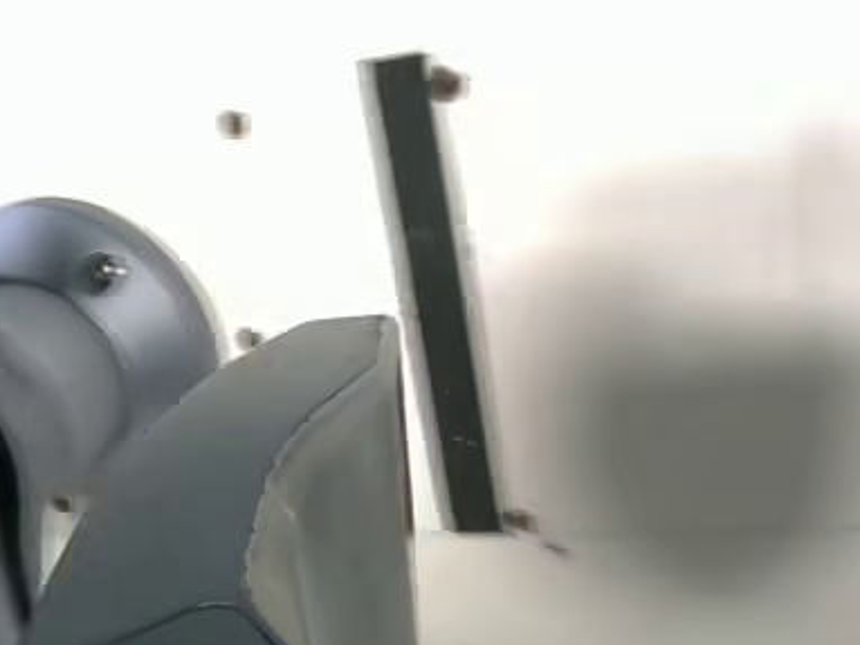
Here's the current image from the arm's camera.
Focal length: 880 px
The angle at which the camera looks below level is 67°.
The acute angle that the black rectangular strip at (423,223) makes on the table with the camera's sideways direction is 81°.
